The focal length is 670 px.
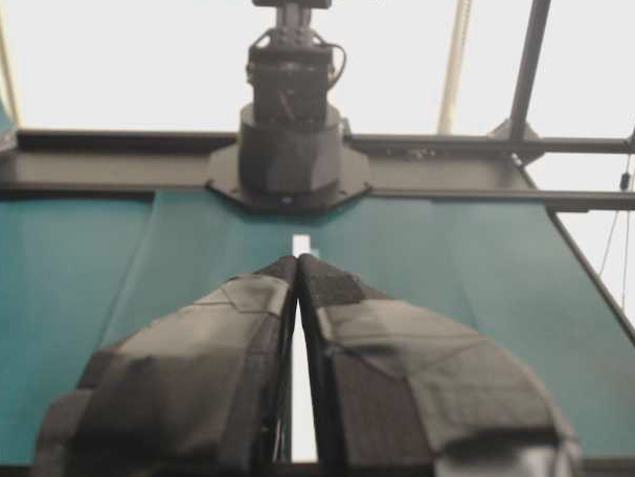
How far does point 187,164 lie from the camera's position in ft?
2.94

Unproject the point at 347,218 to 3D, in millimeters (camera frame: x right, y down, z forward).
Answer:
(35, -23, 766)

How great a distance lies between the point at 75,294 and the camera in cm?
62.6

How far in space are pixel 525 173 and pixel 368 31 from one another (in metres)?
0.49

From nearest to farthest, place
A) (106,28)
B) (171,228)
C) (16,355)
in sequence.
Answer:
(16,355) < (171,228) < (106,28)

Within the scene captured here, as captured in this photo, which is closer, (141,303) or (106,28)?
(141,303)

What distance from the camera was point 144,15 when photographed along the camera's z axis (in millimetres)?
1191

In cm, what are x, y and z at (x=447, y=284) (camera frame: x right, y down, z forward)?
(12.6, 4.4, 65.3)

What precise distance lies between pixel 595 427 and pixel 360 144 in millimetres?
565

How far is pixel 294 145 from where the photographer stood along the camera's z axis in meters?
0.74

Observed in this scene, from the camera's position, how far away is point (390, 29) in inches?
48.97

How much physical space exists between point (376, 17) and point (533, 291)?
2.462ft

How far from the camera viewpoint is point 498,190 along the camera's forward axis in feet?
2.71

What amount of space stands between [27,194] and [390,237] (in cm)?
44.4

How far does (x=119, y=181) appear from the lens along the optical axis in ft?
2.78

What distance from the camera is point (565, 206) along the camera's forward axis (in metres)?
0.83

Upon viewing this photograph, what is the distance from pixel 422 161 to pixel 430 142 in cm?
4.3

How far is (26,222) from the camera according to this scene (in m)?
0.75

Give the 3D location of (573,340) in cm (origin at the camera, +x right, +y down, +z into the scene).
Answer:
(22.3, 8.9, 58.5)

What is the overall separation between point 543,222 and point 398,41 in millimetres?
604

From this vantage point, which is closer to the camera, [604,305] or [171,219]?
[604,305]

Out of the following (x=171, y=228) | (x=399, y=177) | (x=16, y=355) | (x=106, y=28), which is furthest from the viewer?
(x=106, y=28)
